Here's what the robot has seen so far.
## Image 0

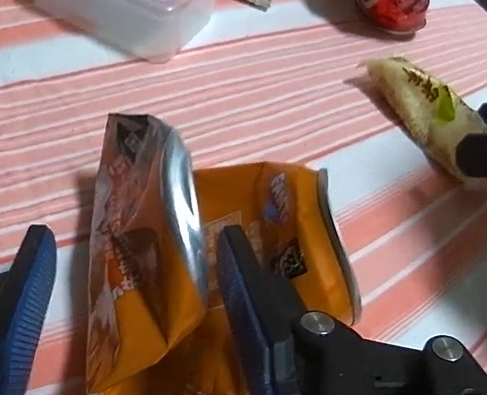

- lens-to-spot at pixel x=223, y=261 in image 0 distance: 11.3 cm
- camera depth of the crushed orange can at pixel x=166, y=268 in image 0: 10.3 cm
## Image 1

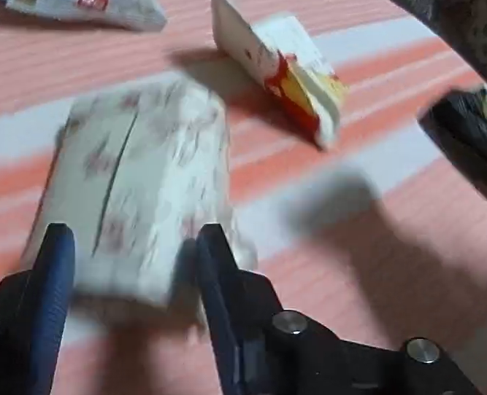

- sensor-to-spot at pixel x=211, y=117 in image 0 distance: 19.5 cm
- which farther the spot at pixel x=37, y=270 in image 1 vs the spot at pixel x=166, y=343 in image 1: the spot at pixel x=166, y=343 in image 1
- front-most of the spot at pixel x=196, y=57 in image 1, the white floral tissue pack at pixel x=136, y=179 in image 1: the white floral tissue pack at pixel x=136, y=179 in image 1
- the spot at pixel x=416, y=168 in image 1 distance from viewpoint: 23.6 cm
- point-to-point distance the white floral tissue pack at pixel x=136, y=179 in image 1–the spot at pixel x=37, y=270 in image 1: 4.9 cm
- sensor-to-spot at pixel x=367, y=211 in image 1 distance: 21.0 cm
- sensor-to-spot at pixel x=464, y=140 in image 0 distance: 18.4 cm
